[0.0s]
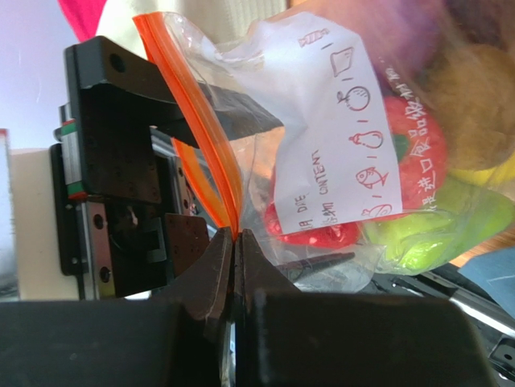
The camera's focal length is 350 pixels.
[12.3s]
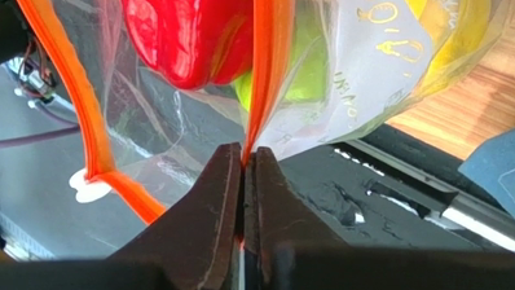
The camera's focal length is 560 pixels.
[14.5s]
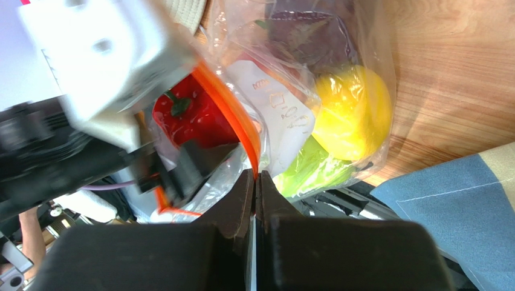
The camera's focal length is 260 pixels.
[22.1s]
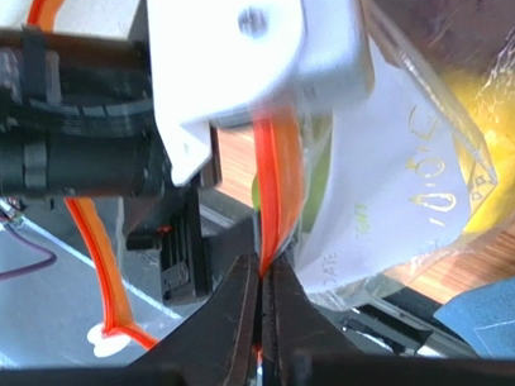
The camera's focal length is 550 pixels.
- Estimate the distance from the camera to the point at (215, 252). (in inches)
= 7.6
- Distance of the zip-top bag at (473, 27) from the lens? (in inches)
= 8.2
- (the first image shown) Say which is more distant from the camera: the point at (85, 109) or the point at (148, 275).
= point at (148, 275)
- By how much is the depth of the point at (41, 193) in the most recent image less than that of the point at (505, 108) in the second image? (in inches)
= 6.0
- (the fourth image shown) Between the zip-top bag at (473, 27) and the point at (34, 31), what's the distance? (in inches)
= 6.2
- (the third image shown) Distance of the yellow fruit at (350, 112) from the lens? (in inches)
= 7.0
